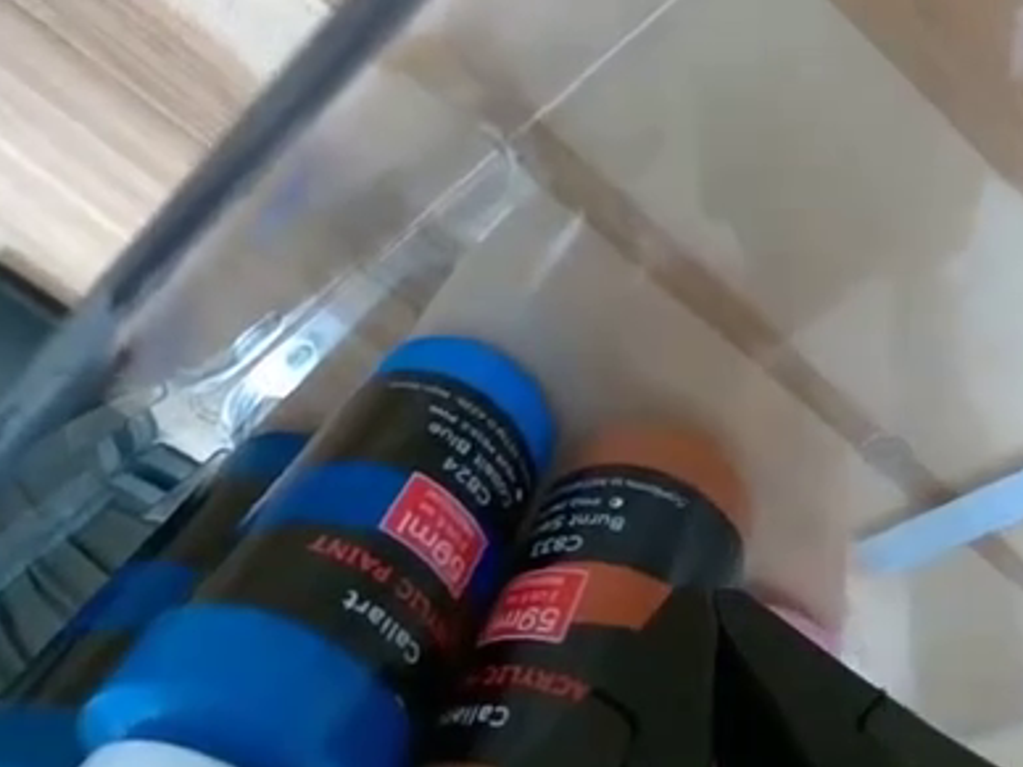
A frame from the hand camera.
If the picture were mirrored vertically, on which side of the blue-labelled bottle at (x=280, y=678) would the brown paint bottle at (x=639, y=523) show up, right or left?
right
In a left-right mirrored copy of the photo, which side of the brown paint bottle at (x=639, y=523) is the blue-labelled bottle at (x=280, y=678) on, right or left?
right
